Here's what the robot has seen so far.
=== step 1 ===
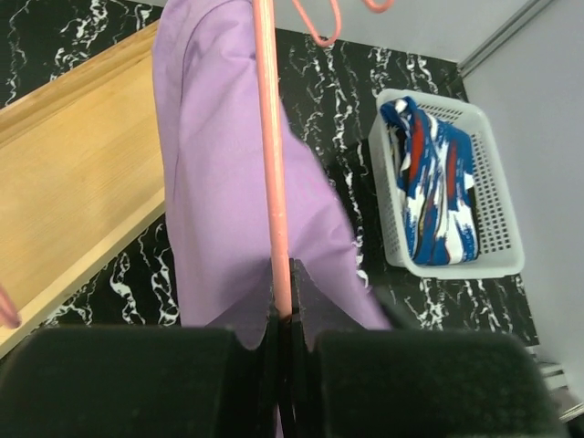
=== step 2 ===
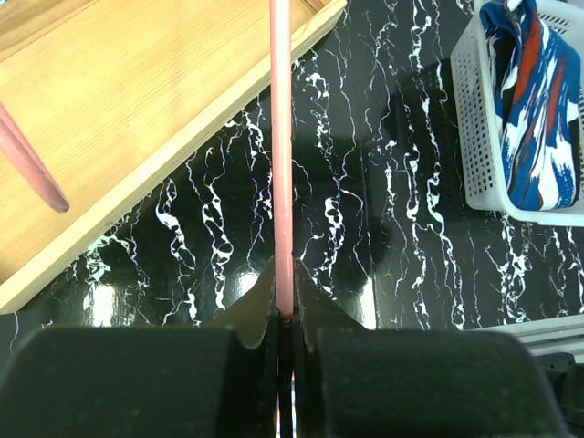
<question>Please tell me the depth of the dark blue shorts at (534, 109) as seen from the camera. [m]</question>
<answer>0.491m</answer>
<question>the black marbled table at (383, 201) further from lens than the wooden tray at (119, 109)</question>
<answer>yep</answer>
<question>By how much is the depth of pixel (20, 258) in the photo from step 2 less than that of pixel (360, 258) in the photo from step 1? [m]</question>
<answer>0.268m</answer>
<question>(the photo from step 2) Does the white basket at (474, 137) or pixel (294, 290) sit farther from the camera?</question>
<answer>the white basket at (474, 137)</answer>
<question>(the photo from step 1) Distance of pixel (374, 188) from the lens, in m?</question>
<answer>0.704m</answer>
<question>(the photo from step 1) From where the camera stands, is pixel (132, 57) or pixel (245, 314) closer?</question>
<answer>pixel (245, 314)</answer>
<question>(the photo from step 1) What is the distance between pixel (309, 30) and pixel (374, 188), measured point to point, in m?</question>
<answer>0.367m</answer>
